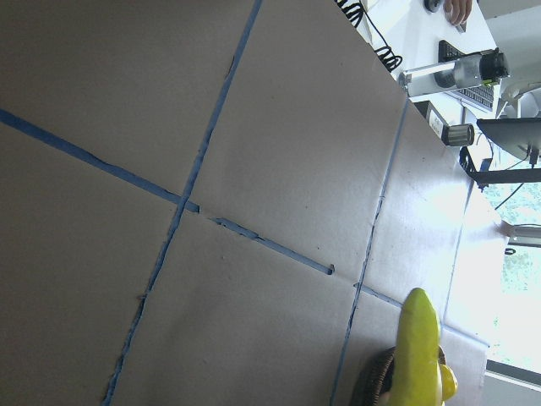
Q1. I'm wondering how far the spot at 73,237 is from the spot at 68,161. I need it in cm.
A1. 7.0 cm

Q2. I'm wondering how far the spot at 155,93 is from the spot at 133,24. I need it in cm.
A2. 6.9 cm

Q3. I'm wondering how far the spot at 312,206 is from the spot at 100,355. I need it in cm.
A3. 35.0 cm

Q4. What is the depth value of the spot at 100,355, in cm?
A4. 38.5 cm

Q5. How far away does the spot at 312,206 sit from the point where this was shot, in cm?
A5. 60.4 cm

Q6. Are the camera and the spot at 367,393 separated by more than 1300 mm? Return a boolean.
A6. False

